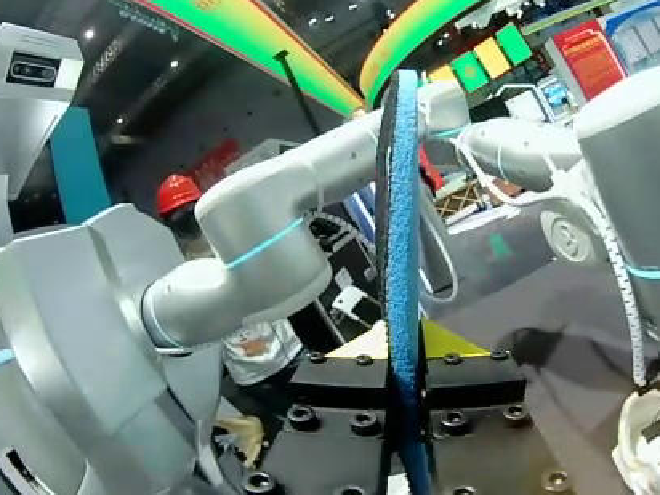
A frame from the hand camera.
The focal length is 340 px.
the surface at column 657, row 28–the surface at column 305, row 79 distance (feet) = 27
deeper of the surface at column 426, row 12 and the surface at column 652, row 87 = surface at column 426, row 12
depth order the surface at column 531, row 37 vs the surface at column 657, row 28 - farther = surface at column 531, row 37
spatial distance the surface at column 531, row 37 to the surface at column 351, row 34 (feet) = 15
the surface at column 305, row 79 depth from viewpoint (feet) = 23
